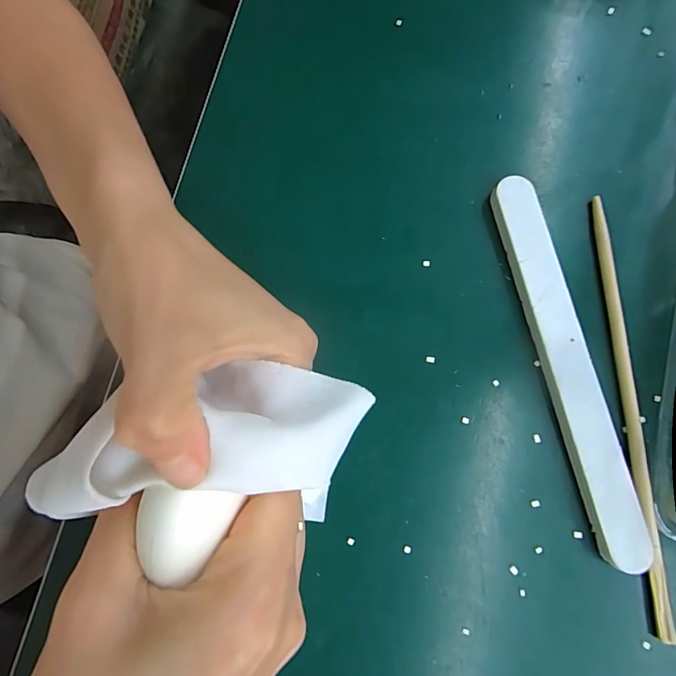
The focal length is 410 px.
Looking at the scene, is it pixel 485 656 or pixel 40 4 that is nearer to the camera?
pixel 485 656

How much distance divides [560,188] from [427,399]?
0.124 meters

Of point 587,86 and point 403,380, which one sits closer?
point 403,380

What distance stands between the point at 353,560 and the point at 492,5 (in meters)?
0.286

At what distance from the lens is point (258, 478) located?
11.4 cm

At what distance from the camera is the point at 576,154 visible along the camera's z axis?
0.675 feet

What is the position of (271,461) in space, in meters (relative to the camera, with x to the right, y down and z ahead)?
(-0.019, 0.035, 0.116)

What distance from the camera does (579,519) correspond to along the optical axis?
172mm

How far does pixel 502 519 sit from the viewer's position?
17.3 centimetres

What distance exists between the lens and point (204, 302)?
12.4 centimetres

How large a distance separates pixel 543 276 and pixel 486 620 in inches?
5.81

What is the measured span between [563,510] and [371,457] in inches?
3.29

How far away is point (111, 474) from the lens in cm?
11.5

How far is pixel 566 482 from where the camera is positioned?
0.575ft

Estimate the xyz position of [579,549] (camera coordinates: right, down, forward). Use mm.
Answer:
(100, 88, 170)

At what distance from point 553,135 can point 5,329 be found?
1.169 ft

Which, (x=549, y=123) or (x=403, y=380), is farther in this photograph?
(x=549, y=123)

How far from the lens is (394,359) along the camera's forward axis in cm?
18.6

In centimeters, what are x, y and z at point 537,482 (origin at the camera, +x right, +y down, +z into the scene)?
(8.6, 6.2, 17.5)

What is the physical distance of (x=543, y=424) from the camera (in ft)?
0.590

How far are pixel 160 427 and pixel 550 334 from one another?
16.1 centimetres
